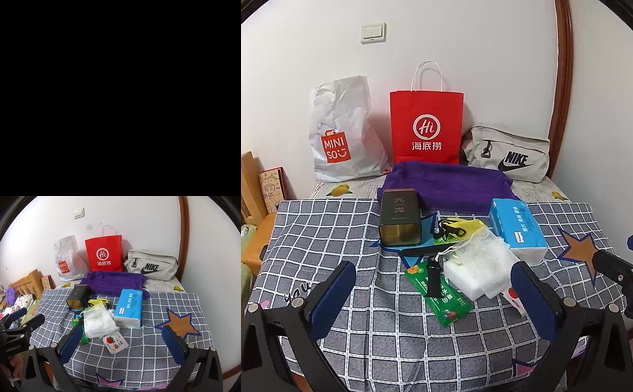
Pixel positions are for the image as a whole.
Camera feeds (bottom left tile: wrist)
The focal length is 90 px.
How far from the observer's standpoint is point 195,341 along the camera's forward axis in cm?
23.5

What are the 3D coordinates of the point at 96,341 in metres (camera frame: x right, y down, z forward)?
(-0.087, 0.142, 0.280)

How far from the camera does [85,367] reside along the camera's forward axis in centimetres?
20.0

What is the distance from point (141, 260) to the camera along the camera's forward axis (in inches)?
21.21

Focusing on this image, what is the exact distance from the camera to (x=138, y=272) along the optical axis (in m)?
0.565

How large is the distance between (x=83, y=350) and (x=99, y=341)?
0.066 metres

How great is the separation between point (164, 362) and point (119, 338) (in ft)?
0.537

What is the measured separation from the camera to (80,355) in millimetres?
234

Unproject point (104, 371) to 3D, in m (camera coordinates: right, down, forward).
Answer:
(-0.050, 0.201, 0.197)

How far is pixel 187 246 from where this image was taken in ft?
1.655

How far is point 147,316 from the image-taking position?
35.2 cm

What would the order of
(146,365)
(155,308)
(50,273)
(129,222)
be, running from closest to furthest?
(146,365)
(155,308)
(129,222)
(50,273)

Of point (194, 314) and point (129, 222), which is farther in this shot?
point (129, 222)

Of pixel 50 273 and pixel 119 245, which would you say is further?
pixel 50 273

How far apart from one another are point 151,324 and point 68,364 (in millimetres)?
322

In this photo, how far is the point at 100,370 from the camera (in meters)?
0.197

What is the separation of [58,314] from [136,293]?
0.384 meters

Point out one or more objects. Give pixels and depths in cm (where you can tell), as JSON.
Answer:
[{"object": "blue tissue pack", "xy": [129, 307], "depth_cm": 31.3}, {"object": "checked grey cloth", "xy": [135, 354], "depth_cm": 22.7}, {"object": "small white sachet", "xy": [115, 342], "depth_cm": 26.4}, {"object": "see-through mesh pouch", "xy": [98, 321]}, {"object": "grey cloth pouch bag", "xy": [151, 265], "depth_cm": 53.0}, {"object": "fuzzy purple towel", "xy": [114, 282], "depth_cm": 54.5}]
